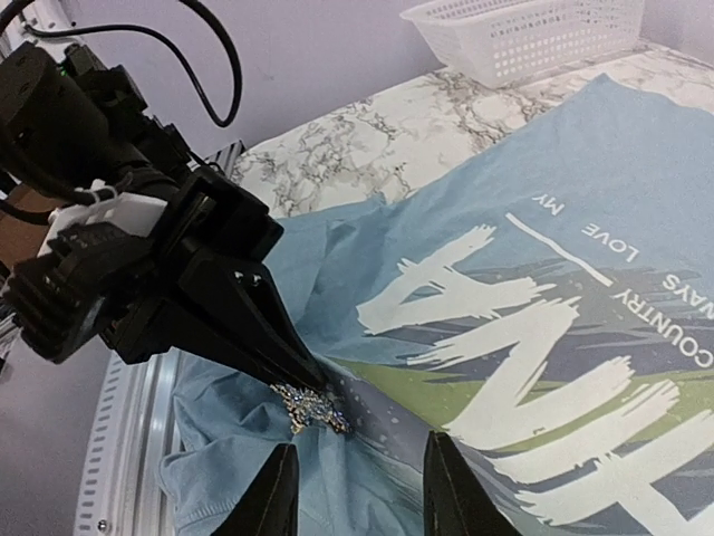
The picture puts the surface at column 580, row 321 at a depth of 0.192 m.
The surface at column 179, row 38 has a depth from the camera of 0.535 m.
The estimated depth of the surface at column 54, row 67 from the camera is 0.118 m.
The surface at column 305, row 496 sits 0.174 m from the camera.
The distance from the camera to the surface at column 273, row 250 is 0.350 m.
